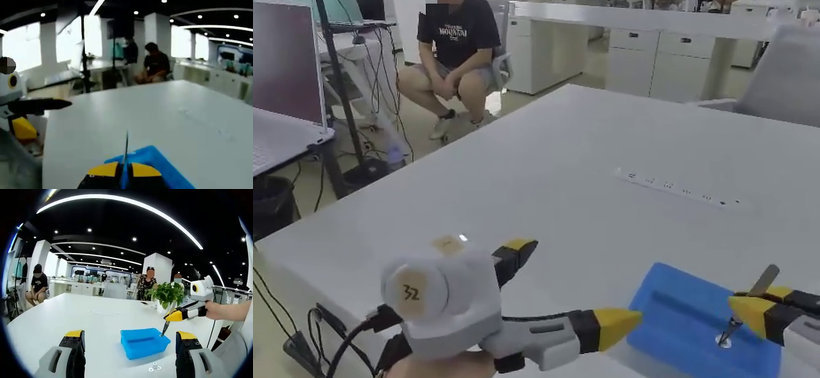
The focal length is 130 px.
Looking through the camera, the spot at pixel (215,54) is about 4.96 m away.
Looking through the camera, the spot at pixel (94,102) is about 0.67 m away.
The spot at pixel (167,19) is at a depth of 3.48 m.
The camera depth at the spot at pixel (181,50) is 4.80 m.
The spot at pixel (167,19) and the spot at pixel (41,94) sit about 4.59 m from each other.
The real-world distance between the spot at pixel (149,176) and the spot at pixel (215,54) is approximately 6.93 m.
In camera coordinates, the spot at pixel (57,37) has a depth of 3.35 m.
The distance separating the spot at pixel (94,102) and the spot at pixel (57,37) is roughly 3.89 m.
